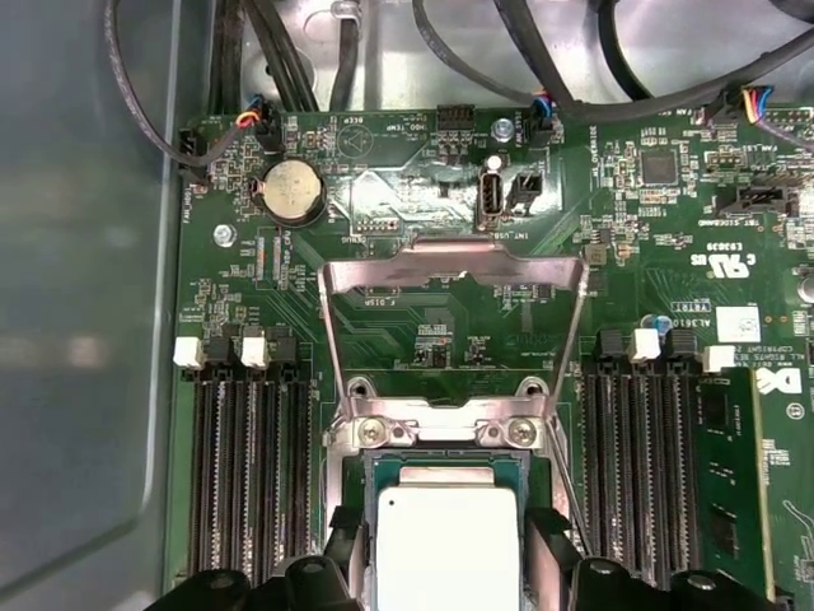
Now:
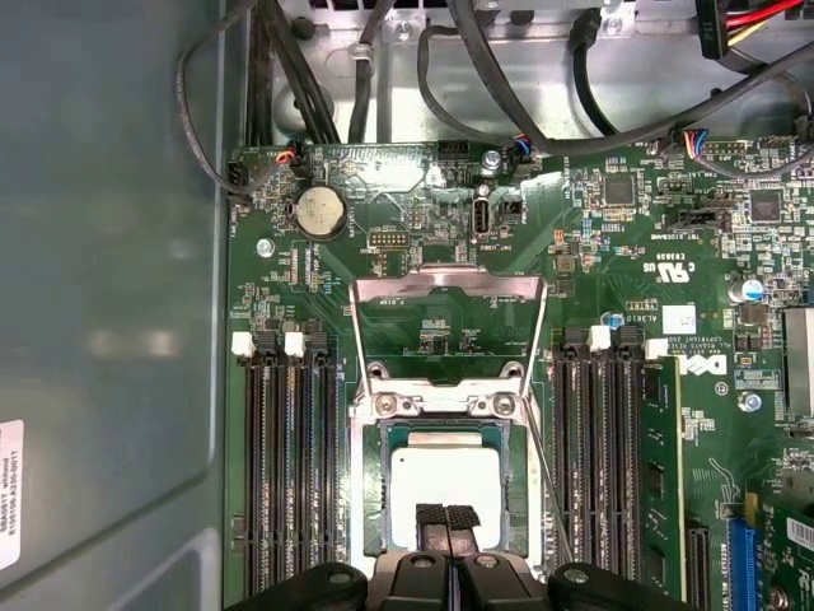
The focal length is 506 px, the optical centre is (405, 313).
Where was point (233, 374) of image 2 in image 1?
[180, 393]
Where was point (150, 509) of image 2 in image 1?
[38, 578]
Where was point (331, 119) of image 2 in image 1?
[310, 87]
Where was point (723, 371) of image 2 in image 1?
[796, 388]
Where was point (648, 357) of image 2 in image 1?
[707, 369]
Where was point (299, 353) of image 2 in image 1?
[260, 364]
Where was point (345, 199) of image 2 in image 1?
[323, 176]
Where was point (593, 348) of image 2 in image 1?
[636, 358]
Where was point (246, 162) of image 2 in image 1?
[205, 133]
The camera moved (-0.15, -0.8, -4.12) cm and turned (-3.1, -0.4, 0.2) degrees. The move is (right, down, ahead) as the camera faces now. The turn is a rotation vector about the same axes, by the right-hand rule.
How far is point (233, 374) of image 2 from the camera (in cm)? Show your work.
In image 1: (180, 393)
Lens distortion: small
Without the rotation = (180, 393) rotated by (3.1, 0.4, -0.2) degrees = (186, 366)
Shift in x = 186 - 233 = -47 px
Pixels from centre = 186 - 405 = -219 px
Depth = (focal length * move right - pixels from centre * move ahead) / shift = (506 * (-0.15) - (-219) * (-4.12)) / (-47) = (-75.9 - 902.28) / (-47) = -978.18 / (-47) = 20.8 cm
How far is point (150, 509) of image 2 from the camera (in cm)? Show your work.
In image 1: (38, 578)
Lens distortion: small
Without the rotation = (38, 578) rotated by (3.1, 0.4, -0.2) degrees = (54, 544)
Shift in x = 54 - 150 = -96 px
Pixels from centre = 54 - 405 = -351 px
Depth = (focal length * move right - pixels from centre * move ahead) / shift = (506 * (-0.15) - (-351) * (-4.12)) / (-96) = (-75.9 - 1446.12) / (-96) = -1522.02 / (-96) = 15.9 cm
